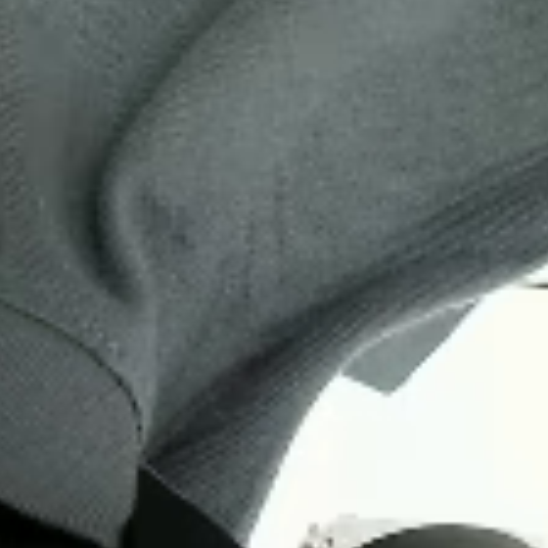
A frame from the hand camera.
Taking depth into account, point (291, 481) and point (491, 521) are 7 centimeters apart.
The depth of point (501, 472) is 41 centimeters.
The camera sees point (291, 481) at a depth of 40 centimeters.
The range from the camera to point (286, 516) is 40 centimeters.
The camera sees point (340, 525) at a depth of 41 centimeters.
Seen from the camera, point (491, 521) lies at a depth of 41 centimeters.
